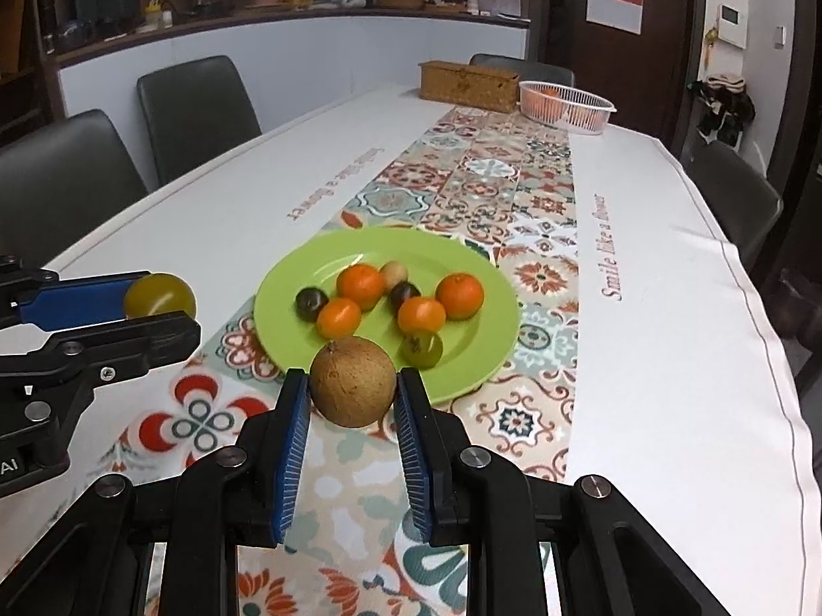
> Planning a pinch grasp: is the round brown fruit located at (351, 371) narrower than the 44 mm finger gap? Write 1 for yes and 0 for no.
1
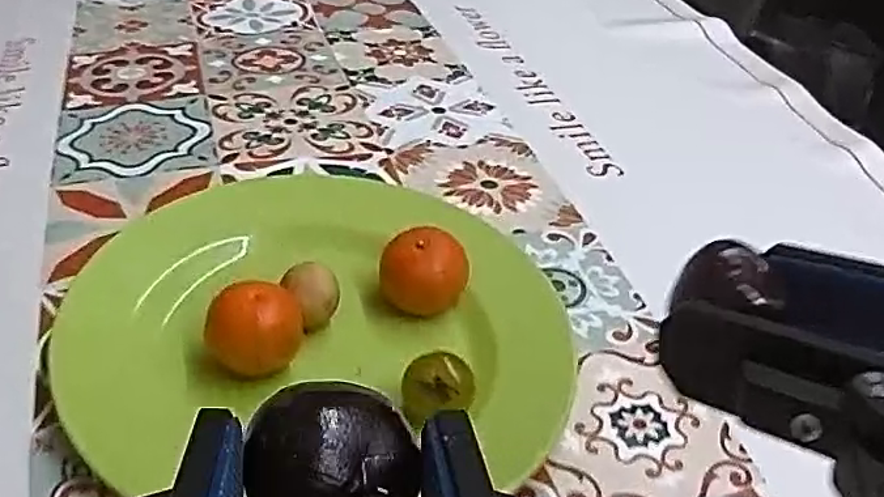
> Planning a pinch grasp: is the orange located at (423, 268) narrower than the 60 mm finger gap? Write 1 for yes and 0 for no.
1
